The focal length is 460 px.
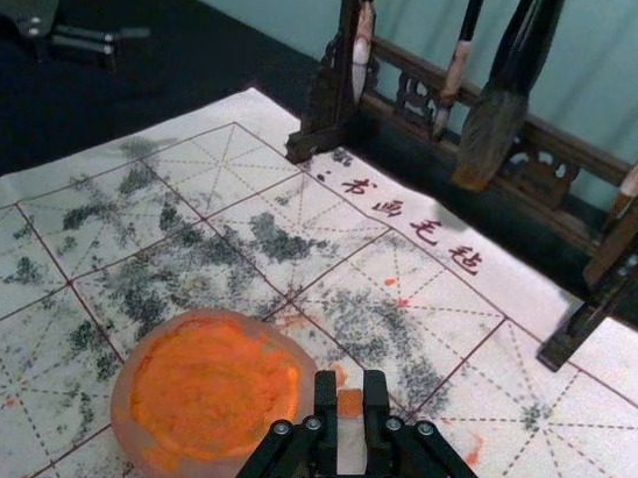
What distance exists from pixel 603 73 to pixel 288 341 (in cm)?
30.4

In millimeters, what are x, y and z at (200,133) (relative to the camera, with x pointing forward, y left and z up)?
(424, 109, 98)

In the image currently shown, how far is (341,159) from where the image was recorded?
0.405 m

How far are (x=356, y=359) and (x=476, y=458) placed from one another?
7.9cm

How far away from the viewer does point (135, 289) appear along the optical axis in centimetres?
29.3

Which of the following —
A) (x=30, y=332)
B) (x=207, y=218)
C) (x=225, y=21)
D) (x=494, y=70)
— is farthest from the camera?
(x=225, y=21)

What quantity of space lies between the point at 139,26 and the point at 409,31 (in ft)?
1.195

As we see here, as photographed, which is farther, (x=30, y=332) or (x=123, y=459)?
(x=30, y=332)

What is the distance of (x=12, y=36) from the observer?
295 mm

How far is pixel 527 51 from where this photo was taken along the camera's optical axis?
0.228 m

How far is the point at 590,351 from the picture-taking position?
0.274m

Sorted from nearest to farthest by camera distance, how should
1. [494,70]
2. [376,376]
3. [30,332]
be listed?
[376,376] → [494,70] → [30,332]

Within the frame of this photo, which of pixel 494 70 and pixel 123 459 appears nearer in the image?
pixel 123 459

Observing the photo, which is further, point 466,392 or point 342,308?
point 342,308

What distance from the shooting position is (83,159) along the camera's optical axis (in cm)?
38.5

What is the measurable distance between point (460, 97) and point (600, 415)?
0.205m

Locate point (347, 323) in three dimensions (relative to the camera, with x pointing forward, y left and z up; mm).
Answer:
(278, -17, -52)

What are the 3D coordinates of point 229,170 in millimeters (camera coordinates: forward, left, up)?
(386, 75, 58)

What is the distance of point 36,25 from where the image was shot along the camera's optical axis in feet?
0.941

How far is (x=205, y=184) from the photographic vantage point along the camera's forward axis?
0.372 metres

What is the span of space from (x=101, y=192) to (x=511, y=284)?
0.312 metres

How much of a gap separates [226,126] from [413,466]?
367 mm

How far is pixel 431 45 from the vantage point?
17.09 inches
